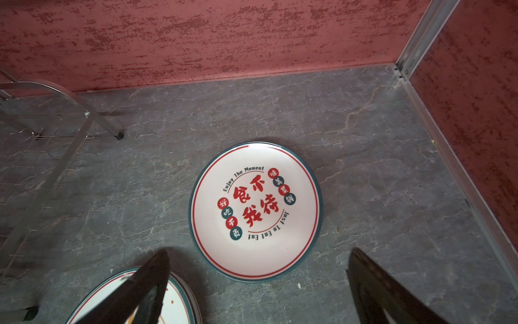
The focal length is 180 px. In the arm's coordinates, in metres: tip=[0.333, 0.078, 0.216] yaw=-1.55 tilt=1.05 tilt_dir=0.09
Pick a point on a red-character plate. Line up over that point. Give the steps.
Red-character plate: pixel (255, 210)
Going straight down, the gripper lands at: (270, 275)
Offset right in the image ≈ -0.021 m
Offset up in the image ≈ 0.084 m
Image right, in the arm's axes = (cos(yaw), sin(yaw)) = (cos(-1.55), sin(-1.55)) = (0.021, -1.000)
Image up, in the arm's axes = (-sin(yaw), cos(yaw)) = (1.000, 0.021)
Move = offset right × image right + offset up × image up = -0.021 × (0.021, -1.000) + 0.084 × (1.000, 0.021) = (0.084, 0.023) m
New position = tip + move = (0.333, 0.078) + (0.084, 0.023) = (0.417, 0.101) m
Length of the move = √(0.084² + 0.023²) = 0.087 m
Already lined up (within 0.02 m)? 0.087 ≥ 0.02, so no
